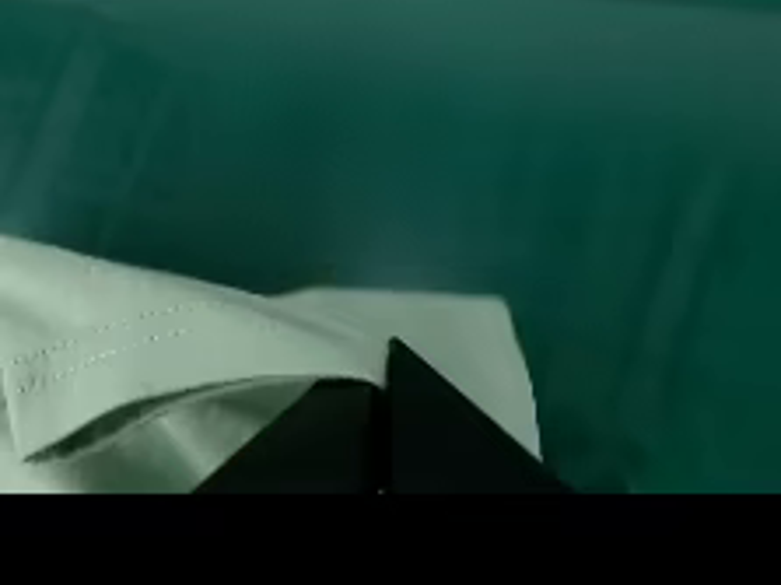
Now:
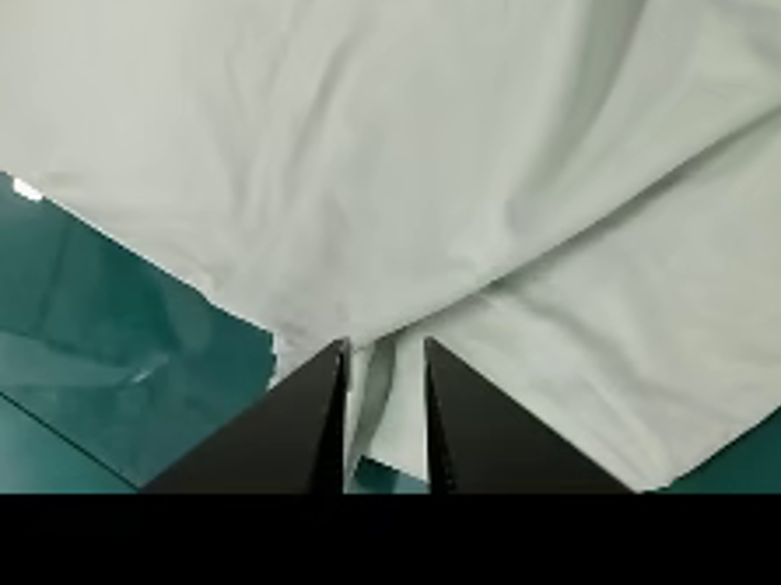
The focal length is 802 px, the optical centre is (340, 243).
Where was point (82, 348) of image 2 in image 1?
out of view
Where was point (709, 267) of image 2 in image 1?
out of view
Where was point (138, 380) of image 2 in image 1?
out of view
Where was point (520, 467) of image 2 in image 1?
on the gripper
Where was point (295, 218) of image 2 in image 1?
out of view
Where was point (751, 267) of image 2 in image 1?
out of view
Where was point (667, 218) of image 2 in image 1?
out of view
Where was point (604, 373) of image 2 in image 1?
out of view
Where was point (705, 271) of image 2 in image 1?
out of view
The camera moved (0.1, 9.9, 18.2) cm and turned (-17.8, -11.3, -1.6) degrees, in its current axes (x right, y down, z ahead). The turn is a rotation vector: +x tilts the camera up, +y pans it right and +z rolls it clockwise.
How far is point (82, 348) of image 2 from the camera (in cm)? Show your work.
Match in image 1: out of view, so can't triangulate
Depth by eye ~ 51.2 cm
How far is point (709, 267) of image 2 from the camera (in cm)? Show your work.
Match in image 1: out of view, so can't triangulate
Depth by eye ~ 33.1 cm
